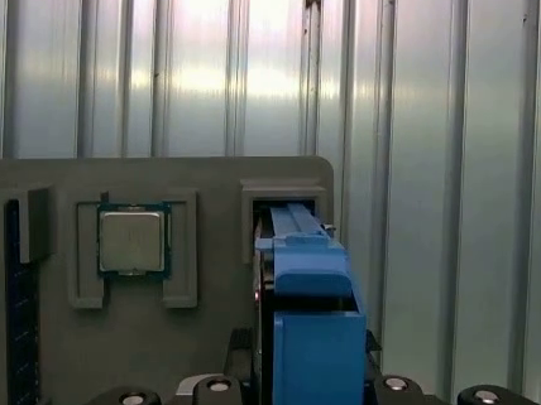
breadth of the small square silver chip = 1.2 inches
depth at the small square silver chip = 9.8 inches
